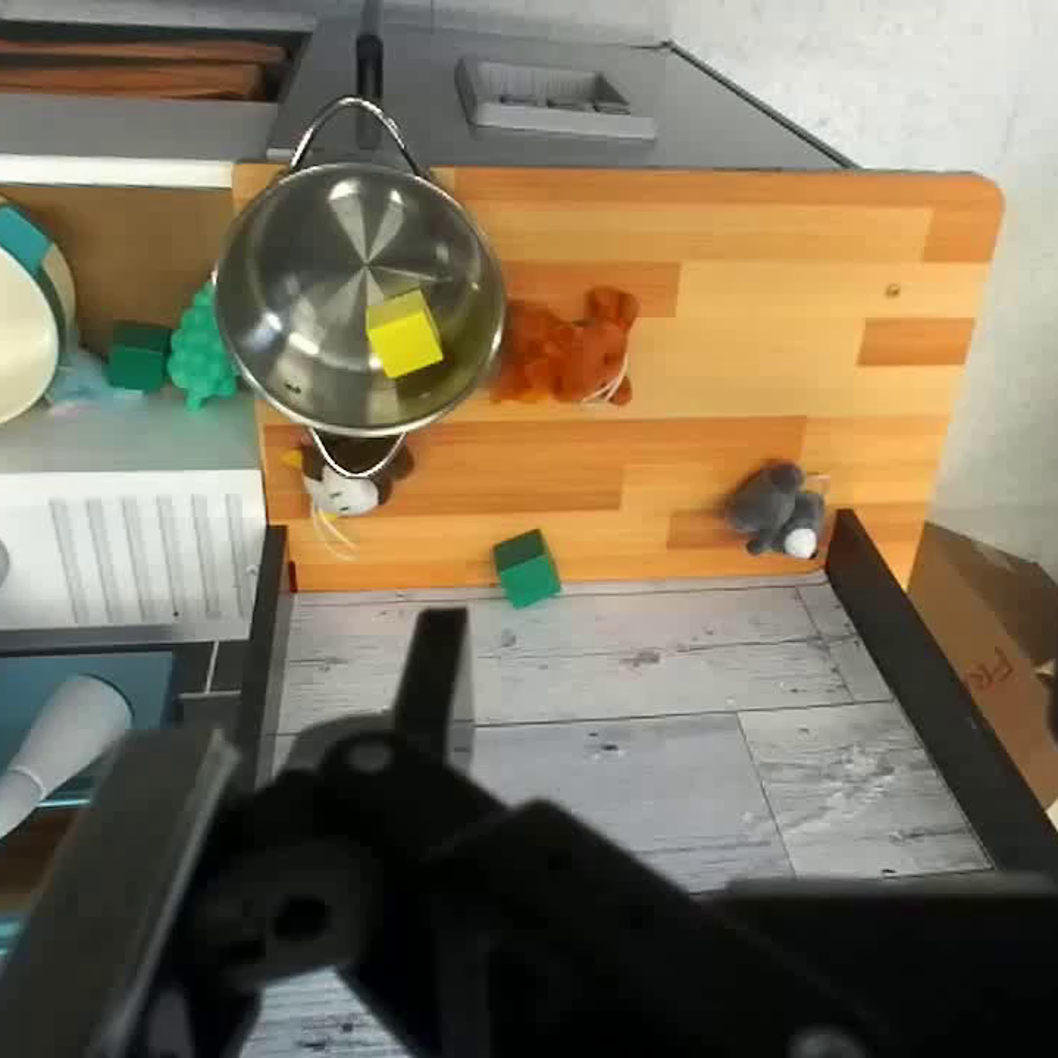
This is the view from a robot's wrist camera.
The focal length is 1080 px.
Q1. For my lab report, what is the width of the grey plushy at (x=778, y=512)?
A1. ~5 centimetres

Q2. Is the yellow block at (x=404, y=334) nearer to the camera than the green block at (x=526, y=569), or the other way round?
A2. the yellow block

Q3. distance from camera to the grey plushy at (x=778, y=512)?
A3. ~63 centimetres

